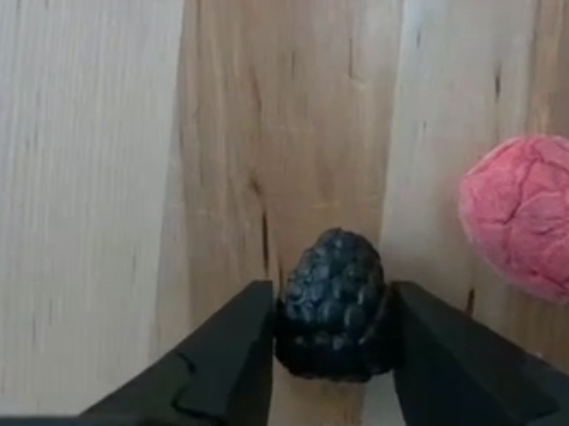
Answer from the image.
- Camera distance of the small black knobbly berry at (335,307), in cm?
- Looks like 9.4 cm.
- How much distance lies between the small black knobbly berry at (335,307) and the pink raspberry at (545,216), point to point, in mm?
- Roughly 38 mm.
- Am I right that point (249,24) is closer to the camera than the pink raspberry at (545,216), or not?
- Nope.
